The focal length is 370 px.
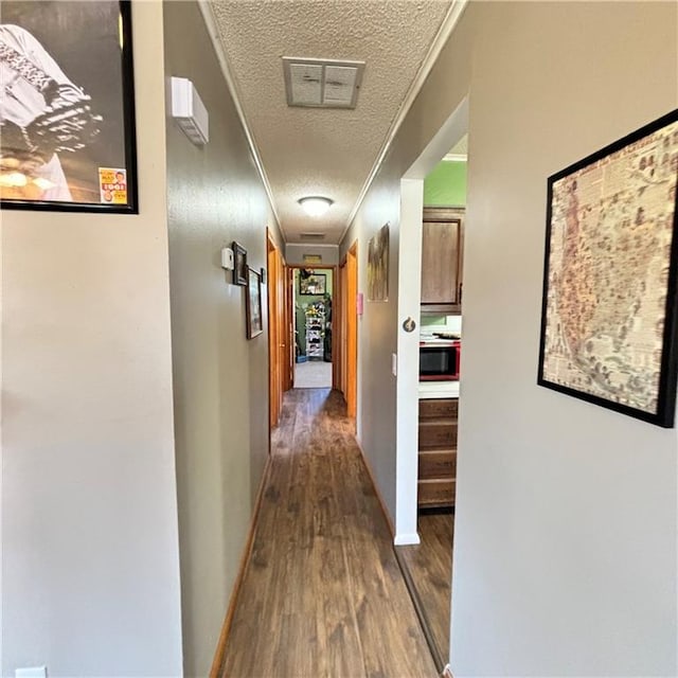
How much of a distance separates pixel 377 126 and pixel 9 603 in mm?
2564

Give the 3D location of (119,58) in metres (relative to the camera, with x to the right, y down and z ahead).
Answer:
(-0.56, -0.71, 0.93)

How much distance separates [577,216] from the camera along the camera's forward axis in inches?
29.7

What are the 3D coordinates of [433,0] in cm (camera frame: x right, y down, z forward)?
(32, -116, 125)

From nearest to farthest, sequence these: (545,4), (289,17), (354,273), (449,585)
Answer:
(545,4)
(289,17)
(449,585)
(354,273)

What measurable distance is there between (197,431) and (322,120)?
5.87 feet

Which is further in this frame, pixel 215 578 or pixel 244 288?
pixel 244 288

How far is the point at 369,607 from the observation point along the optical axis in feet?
5.92

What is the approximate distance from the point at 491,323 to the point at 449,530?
184cm

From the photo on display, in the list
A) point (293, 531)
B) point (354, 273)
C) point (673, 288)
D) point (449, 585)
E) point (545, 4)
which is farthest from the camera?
point (354, 273)

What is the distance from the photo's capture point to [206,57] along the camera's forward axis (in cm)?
131

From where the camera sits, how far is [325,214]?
4.13 m

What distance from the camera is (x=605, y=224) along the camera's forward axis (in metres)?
0.68

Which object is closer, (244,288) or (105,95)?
(105,95)

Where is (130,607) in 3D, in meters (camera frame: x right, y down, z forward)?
(-0.61, 0.79, 1.08)

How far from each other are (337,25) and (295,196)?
2.16 meters

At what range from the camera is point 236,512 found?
6.16 feet

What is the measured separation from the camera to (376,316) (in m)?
2.88

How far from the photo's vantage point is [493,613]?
1.11m

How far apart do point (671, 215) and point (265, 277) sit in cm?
281

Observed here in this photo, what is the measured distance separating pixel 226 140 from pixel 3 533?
5.30ft

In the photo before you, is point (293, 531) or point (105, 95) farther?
point (293, 531)

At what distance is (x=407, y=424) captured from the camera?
86.1 inches
